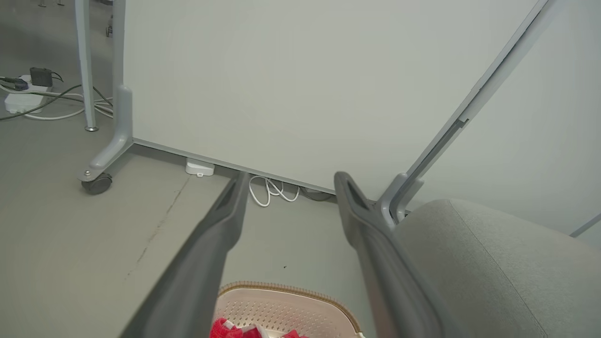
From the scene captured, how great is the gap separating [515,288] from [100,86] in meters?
1.56

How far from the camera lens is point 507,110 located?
72.1 cm

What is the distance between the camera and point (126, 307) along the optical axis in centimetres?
43.5

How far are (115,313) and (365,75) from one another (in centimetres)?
79.2

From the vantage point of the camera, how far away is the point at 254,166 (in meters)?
0.80

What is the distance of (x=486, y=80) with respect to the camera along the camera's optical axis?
67.1 cm

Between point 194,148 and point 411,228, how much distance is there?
27.68 inches

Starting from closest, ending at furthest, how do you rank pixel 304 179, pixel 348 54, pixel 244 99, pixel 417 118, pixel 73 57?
pixel 348 54
pixel 244 99
pixel 417 118
pixel 304 179
pixel 73 57

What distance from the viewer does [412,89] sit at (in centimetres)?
67.2

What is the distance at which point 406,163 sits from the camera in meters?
0.83

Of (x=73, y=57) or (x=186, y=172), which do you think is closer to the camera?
(x=186, y=172)

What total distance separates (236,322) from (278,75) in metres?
0.59

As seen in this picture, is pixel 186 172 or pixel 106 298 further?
pixel 186 172

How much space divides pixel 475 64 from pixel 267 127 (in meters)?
0.64

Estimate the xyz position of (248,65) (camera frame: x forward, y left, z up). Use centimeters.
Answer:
(61.0, 13.6, 25.8)

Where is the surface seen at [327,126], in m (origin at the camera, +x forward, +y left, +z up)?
(0.727, -0.089, 0.114)

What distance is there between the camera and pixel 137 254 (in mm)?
521

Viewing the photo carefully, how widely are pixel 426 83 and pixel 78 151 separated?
42.23 inches

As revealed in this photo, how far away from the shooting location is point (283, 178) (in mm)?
834

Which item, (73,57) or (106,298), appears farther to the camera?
(73,57)

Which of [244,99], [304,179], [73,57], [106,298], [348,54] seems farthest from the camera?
[73,57]

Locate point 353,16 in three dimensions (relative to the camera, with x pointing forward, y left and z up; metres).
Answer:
(0.557, -0.132, 0.359)

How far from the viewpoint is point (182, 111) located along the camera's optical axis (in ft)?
2.20
